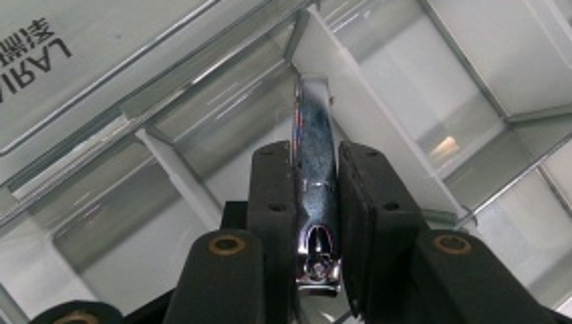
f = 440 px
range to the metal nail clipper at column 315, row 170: 10 cm.
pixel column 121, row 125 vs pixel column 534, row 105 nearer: Pixel column 121, row 125.
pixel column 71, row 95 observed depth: 12 cm.
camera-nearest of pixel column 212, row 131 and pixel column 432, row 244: Pixel column 432, row 244.
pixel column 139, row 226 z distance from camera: 13 cm.
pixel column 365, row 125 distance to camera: 11 cm.
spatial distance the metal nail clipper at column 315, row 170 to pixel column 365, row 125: 2 cm.
